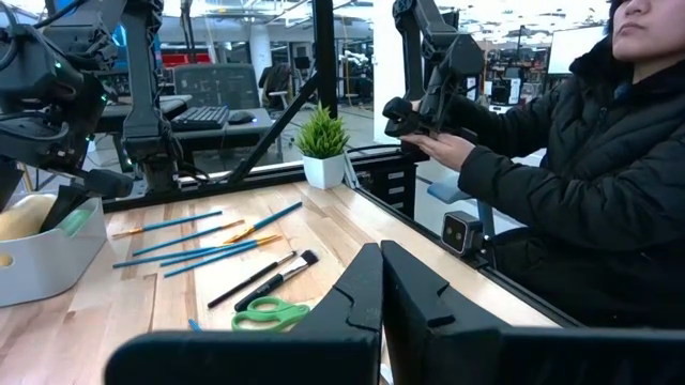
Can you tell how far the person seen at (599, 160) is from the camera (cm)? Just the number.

49.0

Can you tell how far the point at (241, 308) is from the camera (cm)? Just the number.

37.1

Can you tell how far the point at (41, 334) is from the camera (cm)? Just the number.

34.7

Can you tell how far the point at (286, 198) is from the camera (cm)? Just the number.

69.5

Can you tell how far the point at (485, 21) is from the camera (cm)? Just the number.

349.9

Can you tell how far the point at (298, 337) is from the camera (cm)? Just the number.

3.5

